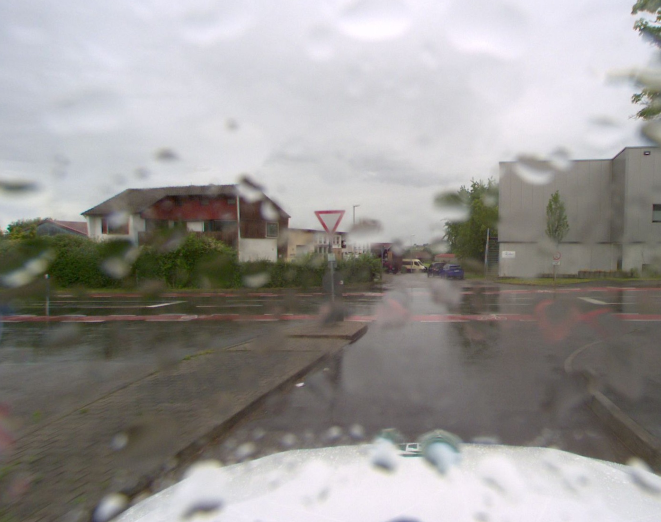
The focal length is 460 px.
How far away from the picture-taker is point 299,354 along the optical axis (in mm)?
8211

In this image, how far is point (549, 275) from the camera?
3498 centimetres

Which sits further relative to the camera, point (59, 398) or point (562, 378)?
point (562, 378)

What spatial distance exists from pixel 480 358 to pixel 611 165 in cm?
3863

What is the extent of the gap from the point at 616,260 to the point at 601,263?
1288mm

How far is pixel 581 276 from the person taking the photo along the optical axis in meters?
34.0

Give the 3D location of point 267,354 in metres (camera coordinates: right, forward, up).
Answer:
(-1.02, 8.23, -1.60)

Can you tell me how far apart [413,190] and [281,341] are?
5190 millimetres

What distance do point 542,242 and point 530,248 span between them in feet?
4.10

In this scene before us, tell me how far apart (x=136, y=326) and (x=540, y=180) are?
42758mm

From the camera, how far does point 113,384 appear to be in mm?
3136

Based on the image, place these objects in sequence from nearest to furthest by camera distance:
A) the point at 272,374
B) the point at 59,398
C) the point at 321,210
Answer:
1. the point at 59,398
2. the point at 272,374
3. the point at 321,210

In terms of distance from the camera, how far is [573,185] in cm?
3865

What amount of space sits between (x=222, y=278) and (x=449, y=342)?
24614 mm

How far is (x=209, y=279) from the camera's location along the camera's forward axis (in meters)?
32.3

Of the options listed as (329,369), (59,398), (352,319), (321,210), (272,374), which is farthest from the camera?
(352,319)

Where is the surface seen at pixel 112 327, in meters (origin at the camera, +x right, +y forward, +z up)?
(-1.31, 3.14, -0.41)

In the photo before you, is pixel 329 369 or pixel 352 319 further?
pixel 352 319

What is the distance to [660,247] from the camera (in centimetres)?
3204

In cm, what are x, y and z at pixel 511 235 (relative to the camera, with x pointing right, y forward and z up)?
(1707, 4090, 236)

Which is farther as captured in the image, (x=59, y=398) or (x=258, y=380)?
(x=258, y=380)

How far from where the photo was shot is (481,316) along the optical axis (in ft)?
47.5

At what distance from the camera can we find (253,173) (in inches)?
478
